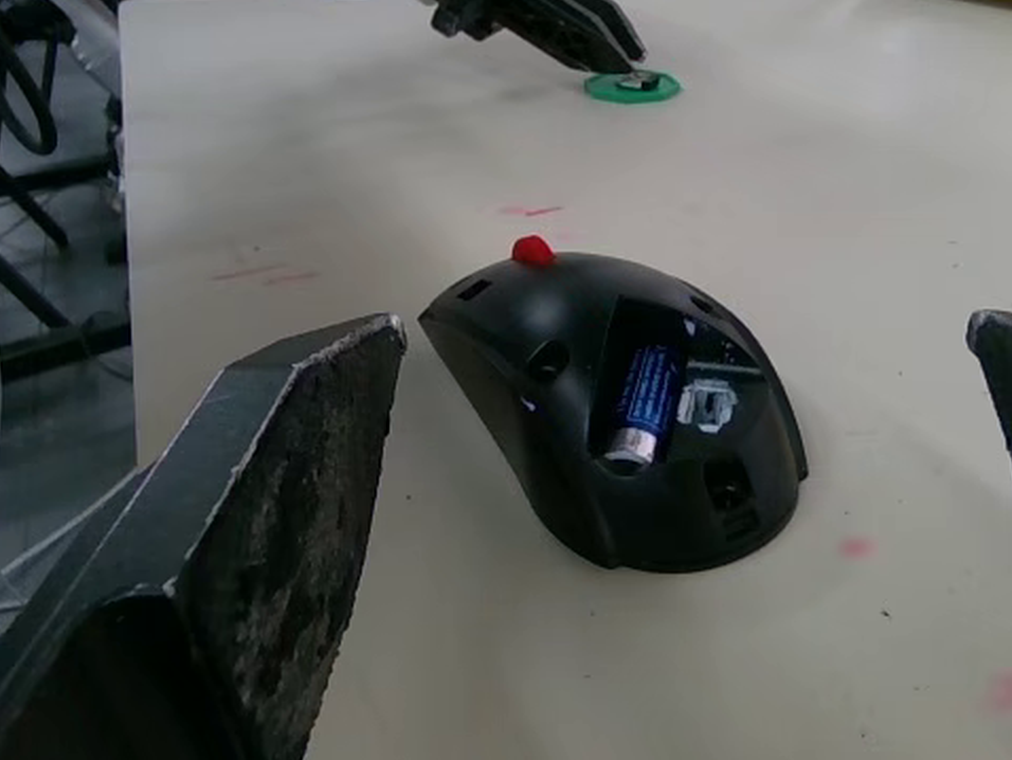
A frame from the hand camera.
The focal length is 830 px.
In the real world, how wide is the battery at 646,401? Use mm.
11 millimeters

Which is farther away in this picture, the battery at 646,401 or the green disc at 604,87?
The green disc

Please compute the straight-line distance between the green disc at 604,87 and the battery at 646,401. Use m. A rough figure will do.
0.28 meters

